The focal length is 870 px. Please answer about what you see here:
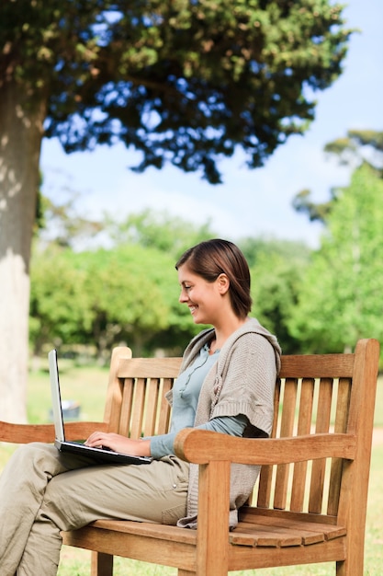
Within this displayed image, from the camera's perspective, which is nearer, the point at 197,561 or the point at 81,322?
the point at 197,561

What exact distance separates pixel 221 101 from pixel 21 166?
2574 millimetres

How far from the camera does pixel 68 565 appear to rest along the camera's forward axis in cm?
497

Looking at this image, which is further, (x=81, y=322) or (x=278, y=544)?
(x=81, y=322)

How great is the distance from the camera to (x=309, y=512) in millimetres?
3191

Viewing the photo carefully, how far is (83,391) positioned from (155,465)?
26618 mm

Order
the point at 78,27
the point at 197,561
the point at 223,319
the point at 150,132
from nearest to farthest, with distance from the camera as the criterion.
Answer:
the point at 197,561, the point at 223,319, the point at 78,27, the point at 150,132

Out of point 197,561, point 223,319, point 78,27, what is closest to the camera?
point 197,561

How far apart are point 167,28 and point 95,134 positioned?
7.11 feet

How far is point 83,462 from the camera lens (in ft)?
10.4

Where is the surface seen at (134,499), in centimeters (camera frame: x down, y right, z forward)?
(73, -20, 301)

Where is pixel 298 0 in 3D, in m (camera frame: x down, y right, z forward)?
(-3.21, 1.20, 9.70)

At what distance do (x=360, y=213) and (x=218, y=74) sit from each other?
2199 centimetres

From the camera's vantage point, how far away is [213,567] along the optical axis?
8.57ft

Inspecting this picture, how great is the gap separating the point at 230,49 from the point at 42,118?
2.37m

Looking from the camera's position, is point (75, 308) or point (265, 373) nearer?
point (265, 373)

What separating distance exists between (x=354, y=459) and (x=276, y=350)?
1.58 ft

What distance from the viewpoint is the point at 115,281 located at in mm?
41781

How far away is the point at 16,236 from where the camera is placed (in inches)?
395

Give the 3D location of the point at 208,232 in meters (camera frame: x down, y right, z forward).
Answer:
(-4.16, 1.31, 64.94)

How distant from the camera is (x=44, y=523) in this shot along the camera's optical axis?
9.77 feet

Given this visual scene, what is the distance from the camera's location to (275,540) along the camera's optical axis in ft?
9.04

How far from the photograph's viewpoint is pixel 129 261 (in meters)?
52.5
